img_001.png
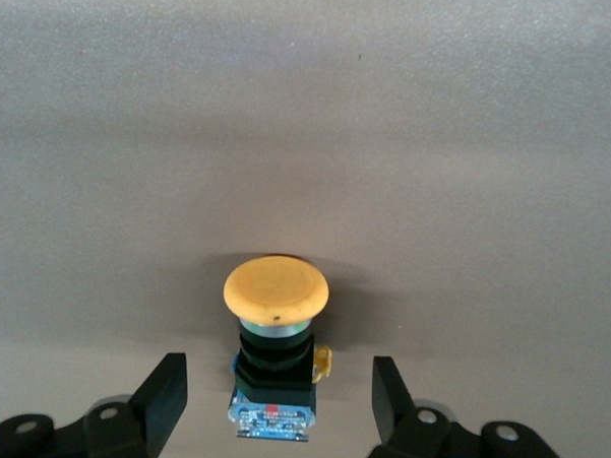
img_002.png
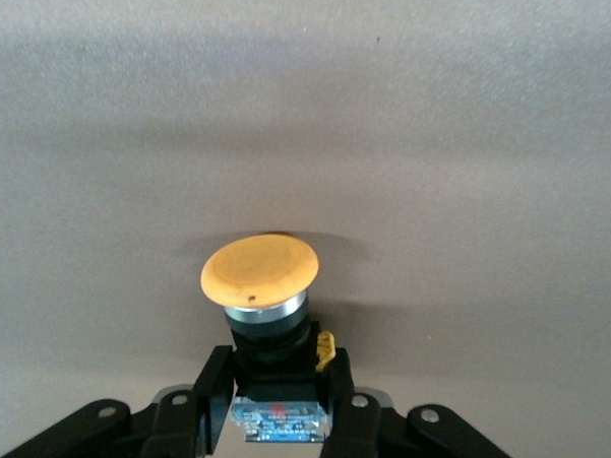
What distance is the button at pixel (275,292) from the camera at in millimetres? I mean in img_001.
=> Approx. 141 mm
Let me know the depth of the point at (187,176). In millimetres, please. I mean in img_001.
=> Approx. 150 mm
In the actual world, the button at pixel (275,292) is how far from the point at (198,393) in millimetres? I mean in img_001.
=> Approx. 95 mm
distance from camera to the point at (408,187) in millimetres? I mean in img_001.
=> Approx. 147 mm
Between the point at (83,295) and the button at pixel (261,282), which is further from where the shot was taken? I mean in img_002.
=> The point at (83,295)
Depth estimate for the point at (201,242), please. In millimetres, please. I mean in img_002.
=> Approx. 151 mm
